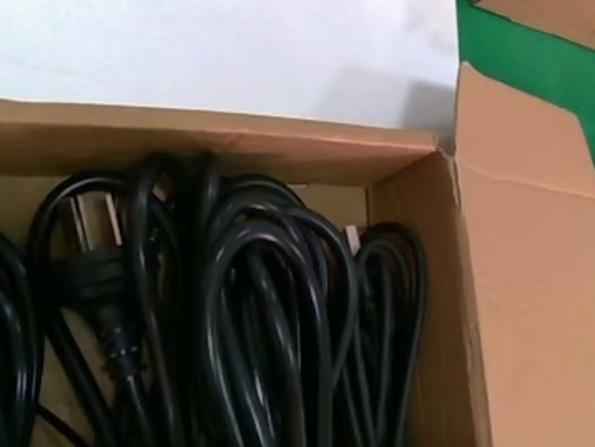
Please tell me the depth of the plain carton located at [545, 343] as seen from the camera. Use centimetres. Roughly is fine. 29
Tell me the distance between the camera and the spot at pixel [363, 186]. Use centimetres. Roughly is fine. 29
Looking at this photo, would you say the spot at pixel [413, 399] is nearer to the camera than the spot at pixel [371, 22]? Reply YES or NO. YES
